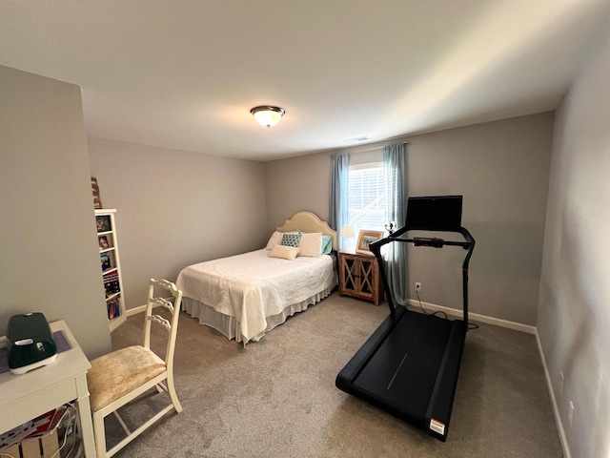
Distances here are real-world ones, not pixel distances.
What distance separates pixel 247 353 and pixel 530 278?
3.25m

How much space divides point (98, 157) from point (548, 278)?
5.17 m

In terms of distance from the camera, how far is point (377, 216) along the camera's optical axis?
392 cm

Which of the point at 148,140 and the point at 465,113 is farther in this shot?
the point at 148,140

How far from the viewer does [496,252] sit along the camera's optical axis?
290 cm

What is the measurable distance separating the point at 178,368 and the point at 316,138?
10.3 ft

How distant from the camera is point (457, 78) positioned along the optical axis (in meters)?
1.80

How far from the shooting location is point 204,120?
8.39 ft

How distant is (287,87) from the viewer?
1.87m

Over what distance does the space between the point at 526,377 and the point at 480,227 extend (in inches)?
62.1

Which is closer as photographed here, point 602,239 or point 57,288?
point 602,239

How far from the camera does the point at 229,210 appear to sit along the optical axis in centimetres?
466

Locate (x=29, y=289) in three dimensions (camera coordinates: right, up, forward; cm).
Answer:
(-178, -39, 157)

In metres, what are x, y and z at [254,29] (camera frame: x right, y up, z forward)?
(-0.26, 1.02, 1.24)

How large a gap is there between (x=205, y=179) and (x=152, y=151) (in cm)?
88

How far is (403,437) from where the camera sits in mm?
1624

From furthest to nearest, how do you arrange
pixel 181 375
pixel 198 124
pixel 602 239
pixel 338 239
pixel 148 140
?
pixel 338 239
pixel 148 140
pixel 198 124
pixel 181 375
pixel 602 239

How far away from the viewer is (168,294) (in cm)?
379

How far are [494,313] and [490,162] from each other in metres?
1.83

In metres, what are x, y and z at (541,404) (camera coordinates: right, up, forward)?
(1.80, -1.33, 1.84)

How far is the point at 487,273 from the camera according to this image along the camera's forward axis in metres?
2.98

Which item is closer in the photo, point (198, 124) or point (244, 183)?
point (198, 124)

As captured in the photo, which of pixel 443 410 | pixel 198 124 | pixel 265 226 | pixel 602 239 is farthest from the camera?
pixel 265 226
